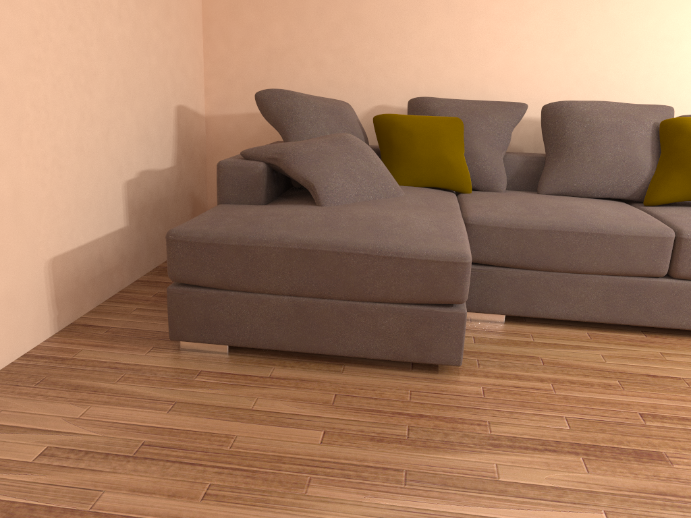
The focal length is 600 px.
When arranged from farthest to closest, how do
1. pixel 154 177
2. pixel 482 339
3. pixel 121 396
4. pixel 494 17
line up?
1. pixel 494 17
2. pixel 154 177
3. pixel 482 339
4. pixel 121 396

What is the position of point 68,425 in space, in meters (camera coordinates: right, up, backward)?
(-0.94, -0.57, -2.04)

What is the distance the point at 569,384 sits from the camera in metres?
2.46

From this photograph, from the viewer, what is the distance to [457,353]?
245 cm

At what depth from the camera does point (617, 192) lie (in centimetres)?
348

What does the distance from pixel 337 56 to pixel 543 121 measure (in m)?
1.48

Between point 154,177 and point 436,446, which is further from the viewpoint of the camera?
point 154,177

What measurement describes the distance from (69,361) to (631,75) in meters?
3.77

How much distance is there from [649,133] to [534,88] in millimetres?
882

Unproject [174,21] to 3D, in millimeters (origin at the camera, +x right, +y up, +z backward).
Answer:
(-1085, 1509, -3796)

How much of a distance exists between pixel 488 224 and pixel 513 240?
148 millimetres

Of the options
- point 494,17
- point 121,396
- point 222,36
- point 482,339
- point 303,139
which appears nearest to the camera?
point 121,396

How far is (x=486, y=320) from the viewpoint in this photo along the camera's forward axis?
3094mm

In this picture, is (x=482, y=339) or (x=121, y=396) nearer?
(x=121, y=396)

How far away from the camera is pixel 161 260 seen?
12.7ft

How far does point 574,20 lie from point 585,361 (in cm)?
243

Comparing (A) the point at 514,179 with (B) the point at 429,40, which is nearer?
(A) the point at 514,179

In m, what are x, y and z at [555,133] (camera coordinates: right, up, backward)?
(1.27, 0.76, -3.64)

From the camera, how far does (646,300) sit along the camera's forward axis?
293 centimetres

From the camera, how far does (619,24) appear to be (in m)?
3.91

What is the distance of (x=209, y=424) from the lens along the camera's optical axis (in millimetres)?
2082

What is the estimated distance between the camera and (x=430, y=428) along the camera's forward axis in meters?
2.11

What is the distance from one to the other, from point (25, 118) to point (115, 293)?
1.14 meters
